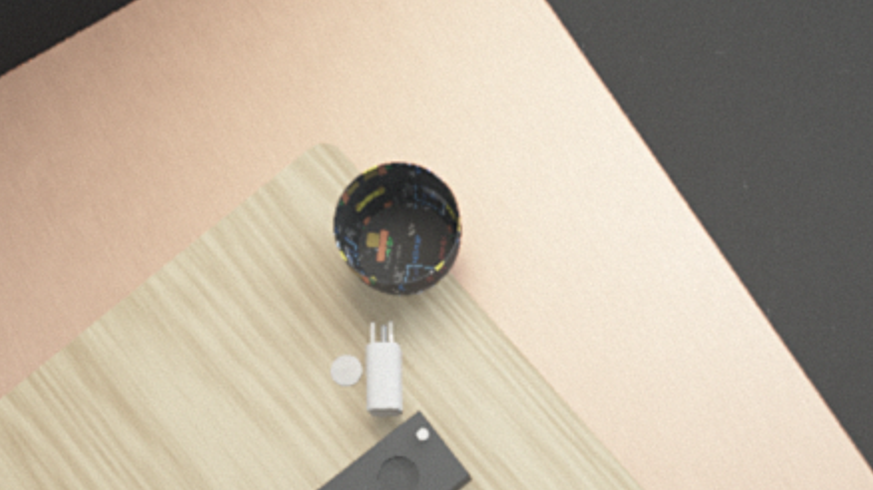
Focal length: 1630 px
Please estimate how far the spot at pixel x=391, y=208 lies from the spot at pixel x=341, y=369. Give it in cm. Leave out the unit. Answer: 12.2
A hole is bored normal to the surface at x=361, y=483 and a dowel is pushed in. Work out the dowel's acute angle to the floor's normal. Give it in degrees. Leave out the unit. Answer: 0
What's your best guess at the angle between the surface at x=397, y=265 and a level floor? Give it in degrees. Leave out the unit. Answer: 0
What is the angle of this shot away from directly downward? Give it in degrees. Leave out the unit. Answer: 17
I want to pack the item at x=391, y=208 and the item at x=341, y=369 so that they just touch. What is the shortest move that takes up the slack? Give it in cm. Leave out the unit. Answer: 5.0
